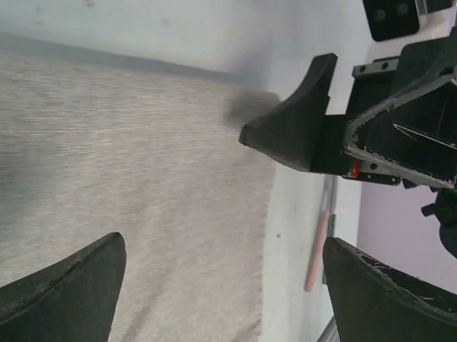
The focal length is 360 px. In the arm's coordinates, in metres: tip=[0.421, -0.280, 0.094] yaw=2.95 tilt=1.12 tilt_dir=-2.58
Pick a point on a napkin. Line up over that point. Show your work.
Napkin: pixel (119, 168)
Where the gripper would land: (93, 219)
Gap right in the image ~ 0.019 m
Gap up in the image ~ 0.025 m
Image right, in the arm's axes = (cos(yaw), sin(yaw)) = (cos(2.95), sin(2.95)) = (-0.982, 0.190)
Image up, in the arm's axes = (-sin(yaw), cos(yaw)) = (-0.190, -0.982)
Move = gap right * image right + gap up * image up = 0.019 * (-0.982, 0.190) + 0.025 * (-0.190, -0.982) = (-0.023, -0.021) m
Goal = tip + move = (0.421, -0.280) + (-0.023, -0.021) = (0.398, -0.301) m
Distance to move = sqrt((-0.023)**2 + (-0.021)**2) = 0.031 m
Lined up before the move (within 0.02 m)? 0.031 >= 0.02, so no
